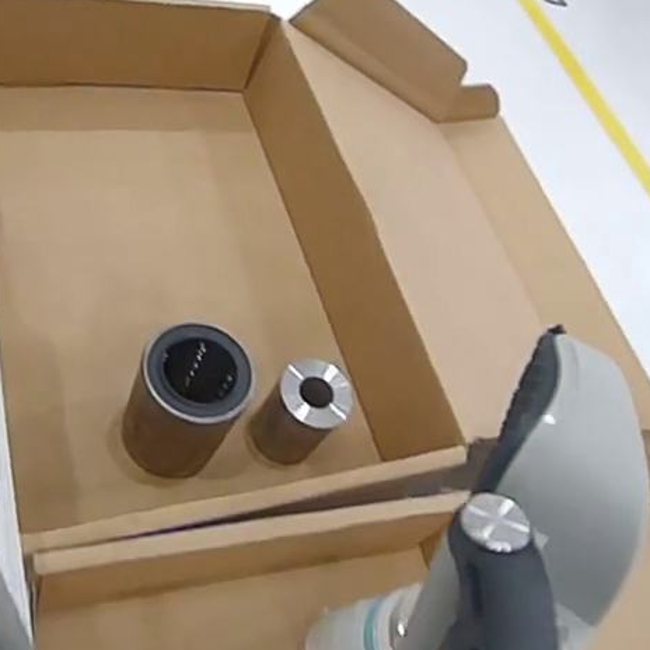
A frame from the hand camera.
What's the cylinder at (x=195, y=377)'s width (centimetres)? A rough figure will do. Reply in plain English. About 5 cm.
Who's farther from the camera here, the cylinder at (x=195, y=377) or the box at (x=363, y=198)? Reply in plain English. That would be the box.
